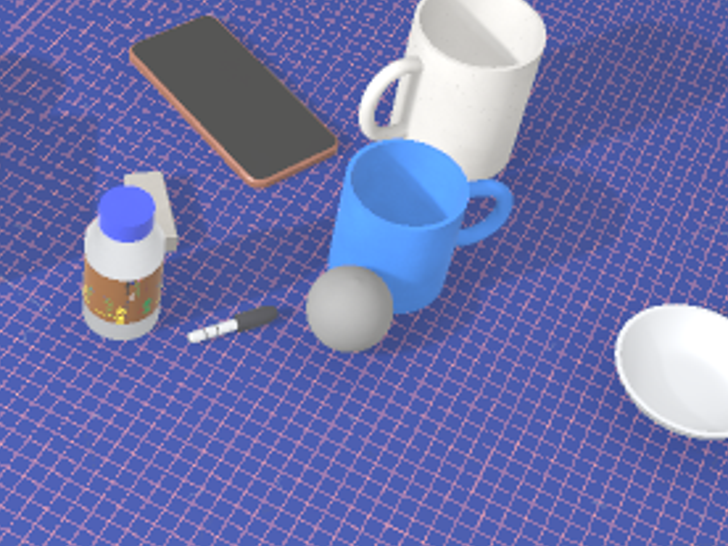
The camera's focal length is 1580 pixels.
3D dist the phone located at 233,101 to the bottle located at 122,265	8 inches
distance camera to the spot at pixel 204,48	41 inches
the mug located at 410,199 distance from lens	38 inches
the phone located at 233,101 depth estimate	40 inches
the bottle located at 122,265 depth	33 inches
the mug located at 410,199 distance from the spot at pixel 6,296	10 inches
